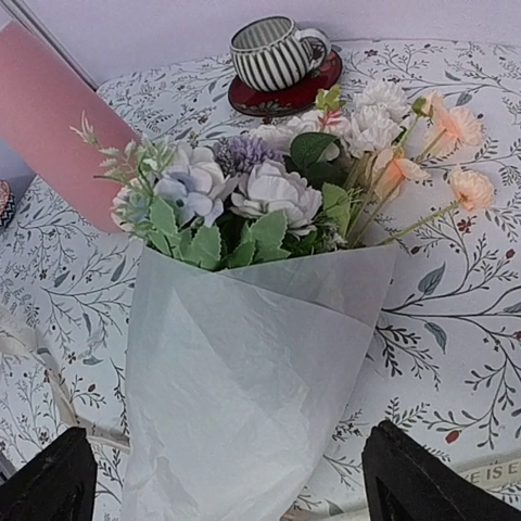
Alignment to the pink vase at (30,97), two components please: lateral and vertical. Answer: left by 0.180 m, up by 0.099 m
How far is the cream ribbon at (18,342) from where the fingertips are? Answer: roughly 0.419 m
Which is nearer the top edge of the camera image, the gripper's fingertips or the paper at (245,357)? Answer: the paper at (245,357)
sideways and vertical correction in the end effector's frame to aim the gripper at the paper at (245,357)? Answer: right by 0.012 m, down by 0.060 m
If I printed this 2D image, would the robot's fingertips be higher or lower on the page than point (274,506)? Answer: higher
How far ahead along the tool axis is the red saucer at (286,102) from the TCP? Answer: roughly 0.406 m
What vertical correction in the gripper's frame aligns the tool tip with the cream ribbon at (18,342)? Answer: down by 0.186 m
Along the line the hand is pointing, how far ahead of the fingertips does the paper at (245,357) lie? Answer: roughly 0.110 m
